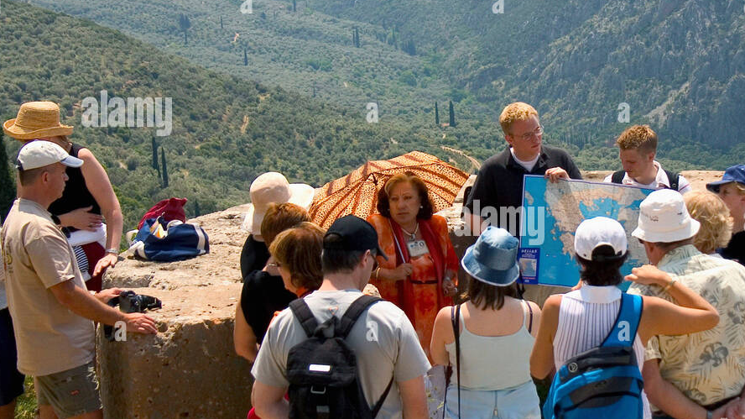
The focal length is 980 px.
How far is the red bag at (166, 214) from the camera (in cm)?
739.5
